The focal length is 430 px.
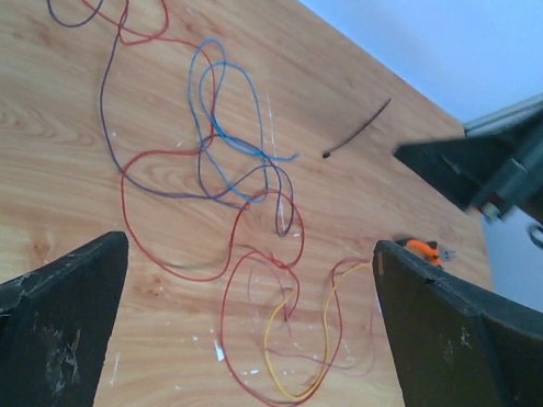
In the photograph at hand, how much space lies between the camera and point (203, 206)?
1.311ft

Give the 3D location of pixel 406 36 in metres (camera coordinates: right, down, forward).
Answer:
(0.224, -0.278, 0.713)

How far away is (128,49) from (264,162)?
181mm

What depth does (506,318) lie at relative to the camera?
0.269ft

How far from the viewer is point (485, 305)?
9.0 cm

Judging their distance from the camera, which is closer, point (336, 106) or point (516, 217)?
point (336, 106)

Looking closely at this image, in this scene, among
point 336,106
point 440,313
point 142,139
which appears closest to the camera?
point 440,313

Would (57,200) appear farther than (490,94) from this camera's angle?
No

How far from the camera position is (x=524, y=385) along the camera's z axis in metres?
0.069

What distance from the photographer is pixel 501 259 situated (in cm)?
87.9

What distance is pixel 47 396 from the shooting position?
0.304 ft

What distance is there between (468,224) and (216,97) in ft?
1.897

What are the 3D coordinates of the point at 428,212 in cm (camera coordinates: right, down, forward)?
(25.4, 1.4, 70.8)

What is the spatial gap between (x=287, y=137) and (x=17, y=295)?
1.455ft

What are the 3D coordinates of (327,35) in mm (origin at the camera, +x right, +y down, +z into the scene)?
(84, -253, 641)

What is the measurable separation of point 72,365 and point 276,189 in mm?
379

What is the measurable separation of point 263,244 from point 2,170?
0.244 m

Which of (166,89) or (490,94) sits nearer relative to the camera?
(166,89)

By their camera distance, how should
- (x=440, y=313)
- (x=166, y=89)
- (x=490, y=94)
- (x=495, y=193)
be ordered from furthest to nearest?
1. (x=490, y=94)
2. (x=166, y=89)
3. (x=495, y=193)
4. (x=440, y=313)

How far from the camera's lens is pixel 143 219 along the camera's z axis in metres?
0.353

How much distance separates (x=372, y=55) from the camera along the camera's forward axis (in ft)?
2.389

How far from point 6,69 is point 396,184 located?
1.751ft

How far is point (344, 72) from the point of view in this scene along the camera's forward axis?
0.648 meters
